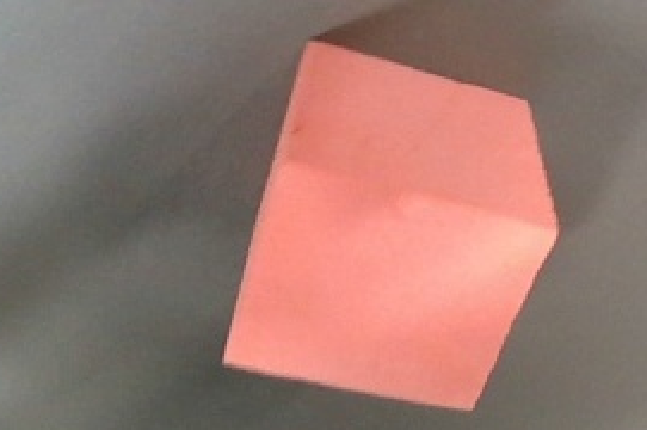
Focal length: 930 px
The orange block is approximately 5.7 cm in width.
